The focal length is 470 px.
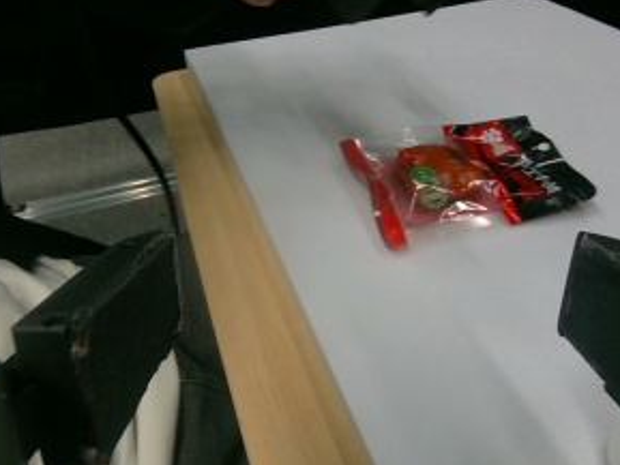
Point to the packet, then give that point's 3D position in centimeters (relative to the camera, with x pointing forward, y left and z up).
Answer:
(464,181), at (32.1, -10.8, 3.6)

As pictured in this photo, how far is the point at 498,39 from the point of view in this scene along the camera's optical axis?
54.8 cm

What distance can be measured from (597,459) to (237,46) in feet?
1.744

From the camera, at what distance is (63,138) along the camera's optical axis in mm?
1602

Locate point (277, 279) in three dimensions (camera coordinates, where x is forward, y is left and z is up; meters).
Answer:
(0.318, 0.022, -0.032)

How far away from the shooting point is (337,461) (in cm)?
22.9

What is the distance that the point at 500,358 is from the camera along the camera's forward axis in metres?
0.243

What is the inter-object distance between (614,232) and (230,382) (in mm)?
267

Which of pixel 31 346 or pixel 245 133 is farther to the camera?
pixel 245 133

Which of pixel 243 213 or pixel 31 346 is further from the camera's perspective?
pixel 243 213

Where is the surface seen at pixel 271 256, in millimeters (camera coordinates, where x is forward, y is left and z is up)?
(330, 27, -17)

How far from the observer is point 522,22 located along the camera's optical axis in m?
0.582

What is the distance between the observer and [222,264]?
330mm

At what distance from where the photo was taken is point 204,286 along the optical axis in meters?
0.318

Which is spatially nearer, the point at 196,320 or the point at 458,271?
the point at 458,271

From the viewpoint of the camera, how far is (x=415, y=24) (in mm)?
592

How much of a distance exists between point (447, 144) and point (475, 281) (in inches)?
5.44

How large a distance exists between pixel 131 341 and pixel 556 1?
1.714 m
